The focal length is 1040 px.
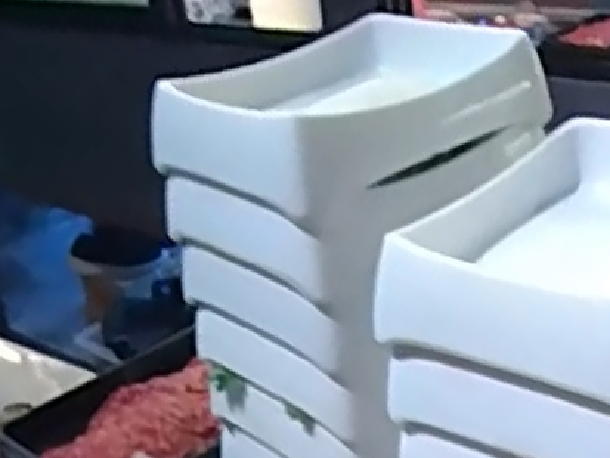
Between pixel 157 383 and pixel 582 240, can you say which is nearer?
pixel 582 240

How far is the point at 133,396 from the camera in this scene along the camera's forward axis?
2.174 feet

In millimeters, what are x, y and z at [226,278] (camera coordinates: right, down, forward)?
(-40, 25, 540)

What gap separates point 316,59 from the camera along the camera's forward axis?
547 millimetres

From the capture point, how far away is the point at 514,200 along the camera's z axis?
446 millimetres

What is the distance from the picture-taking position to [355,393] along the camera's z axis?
0.455 m

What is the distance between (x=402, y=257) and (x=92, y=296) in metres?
2.183

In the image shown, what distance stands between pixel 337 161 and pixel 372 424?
0.123 meters

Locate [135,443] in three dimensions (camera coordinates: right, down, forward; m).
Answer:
(-0.098, 0.124, 0.608)

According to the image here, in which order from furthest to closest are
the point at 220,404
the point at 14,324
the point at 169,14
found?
the point at 14,324 > the point at 169,14 > the point at 220,404

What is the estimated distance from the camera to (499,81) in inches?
19.08

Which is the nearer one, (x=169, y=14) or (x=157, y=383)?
(x=157, y=383)

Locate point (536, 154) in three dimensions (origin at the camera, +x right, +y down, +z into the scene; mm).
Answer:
(102, -33, 454)

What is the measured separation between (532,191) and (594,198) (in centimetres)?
3.5

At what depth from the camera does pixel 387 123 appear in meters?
0.438

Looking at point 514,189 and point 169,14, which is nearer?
point 514,189

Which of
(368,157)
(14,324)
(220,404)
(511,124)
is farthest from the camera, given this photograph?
(14,324)

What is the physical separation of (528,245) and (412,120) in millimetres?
74

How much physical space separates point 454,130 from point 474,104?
2.1cm

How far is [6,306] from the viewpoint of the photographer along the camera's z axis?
260.2 cm

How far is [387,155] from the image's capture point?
17.14 inches

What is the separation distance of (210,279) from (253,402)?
6.6 centimetres

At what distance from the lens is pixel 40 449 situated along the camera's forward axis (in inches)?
25.85
